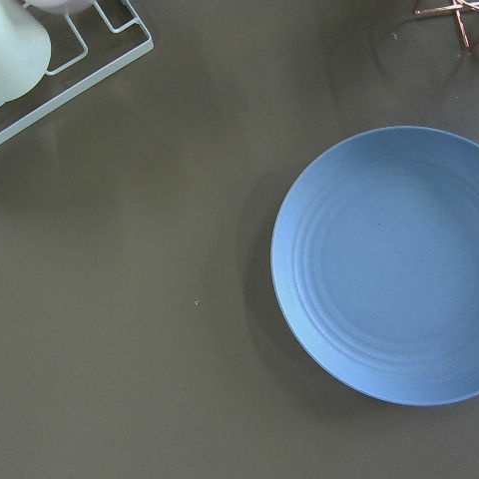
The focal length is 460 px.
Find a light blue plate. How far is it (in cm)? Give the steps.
Location: (402, 234)
Endpoints: (400, 127), (400, 402)
Apparent size = 402 - 127 = 275 px
Real size ~ 22.6 cm
Distance = focal length * real size / apparent size = 460 * 22.6 / 275 = 37.8 cm
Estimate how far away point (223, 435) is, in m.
0.384
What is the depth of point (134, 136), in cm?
42.8
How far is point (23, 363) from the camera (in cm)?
40.1
